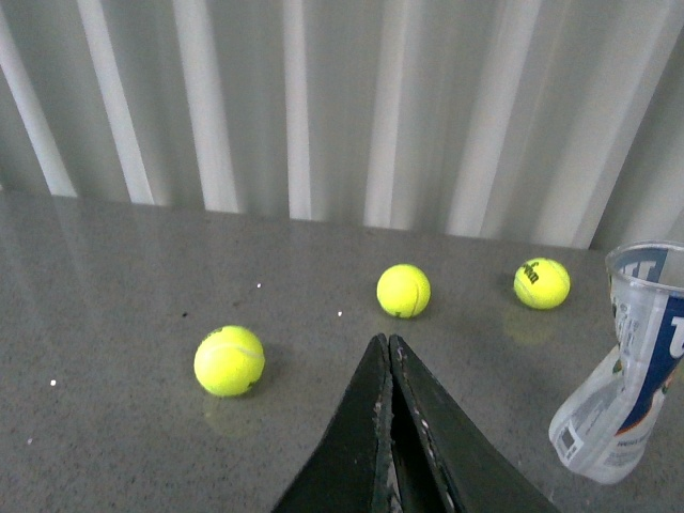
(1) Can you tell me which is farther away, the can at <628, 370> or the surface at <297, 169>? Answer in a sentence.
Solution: Ranking the can at <628, 370> and the surface at <297, 169> by depth, the farther comes out as the surface at <297, 169>.
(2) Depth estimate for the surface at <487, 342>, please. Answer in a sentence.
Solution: In this image, the depth of the surface at <487, 342> is roughly 51.8 centimetres.
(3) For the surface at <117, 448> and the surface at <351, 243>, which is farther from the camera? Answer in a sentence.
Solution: Ranking the surface at <117, 448> and the surface at <351, 243> by depth, the farther comes out as the surface at <351, 243>.
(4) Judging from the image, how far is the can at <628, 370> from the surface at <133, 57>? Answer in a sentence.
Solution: The surface at <133, 57> lies at a distance from the can at <628, 370> of about 72.4 centimetres.
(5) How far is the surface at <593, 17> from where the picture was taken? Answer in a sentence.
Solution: The camera is separated from the surface at <593, 17> by 55.5 centimetres.
